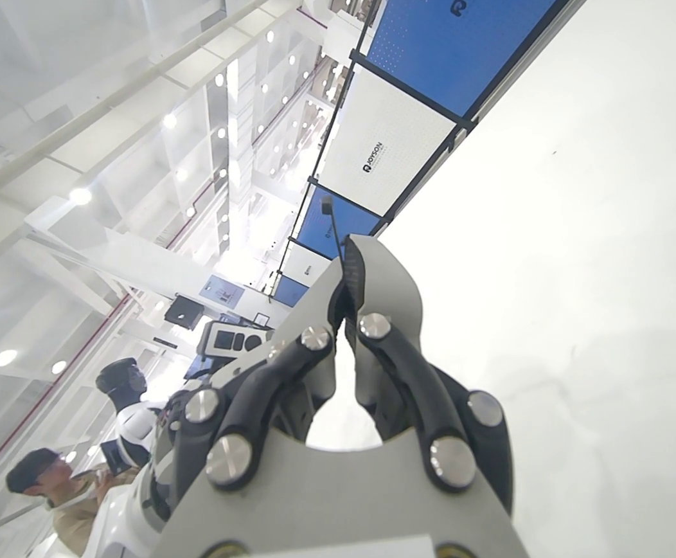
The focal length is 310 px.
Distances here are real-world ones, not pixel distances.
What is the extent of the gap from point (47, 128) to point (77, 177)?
1.394m

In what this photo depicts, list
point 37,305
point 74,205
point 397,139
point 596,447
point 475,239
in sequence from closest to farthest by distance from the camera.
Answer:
point 596,447, point 475,239, point 397,139, point 74,205, point 37,305

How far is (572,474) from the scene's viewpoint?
12.9cm

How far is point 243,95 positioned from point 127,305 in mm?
6110

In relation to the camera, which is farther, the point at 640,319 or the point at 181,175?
the point at 181,175

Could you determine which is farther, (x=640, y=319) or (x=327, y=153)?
(x=327, y=153)

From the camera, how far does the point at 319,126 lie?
8123mm

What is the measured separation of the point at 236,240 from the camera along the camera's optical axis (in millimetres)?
8062

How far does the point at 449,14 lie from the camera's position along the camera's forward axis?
1.711m

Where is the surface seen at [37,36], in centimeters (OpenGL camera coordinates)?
(-497.8, 403.0, -473.6)

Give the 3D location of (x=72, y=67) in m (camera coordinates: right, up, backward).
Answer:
(-4.931, 3.951, -5.345)

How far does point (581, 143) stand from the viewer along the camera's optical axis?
0.689 ft

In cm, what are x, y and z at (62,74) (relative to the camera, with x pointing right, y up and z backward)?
(-505.4, 377.9, -528.6)

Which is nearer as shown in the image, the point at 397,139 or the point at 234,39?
the point at 397,139

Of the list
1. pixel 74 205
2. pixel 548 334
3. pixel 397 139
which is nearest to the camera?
pixel 548 334

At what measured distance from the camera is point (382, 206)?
3.218 meters

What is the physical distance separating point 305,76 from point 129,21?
13.660ft

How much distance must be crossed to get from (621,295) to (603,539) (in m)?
0.105

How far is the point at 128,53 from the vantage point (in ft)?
19.370

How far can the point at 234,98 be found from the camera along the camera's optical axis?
7215mm

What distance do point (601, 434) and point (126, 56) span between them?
8.695 metres

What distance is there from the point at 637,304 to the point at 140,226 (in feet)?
27.570

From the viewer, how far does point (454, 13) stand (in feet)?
5.589
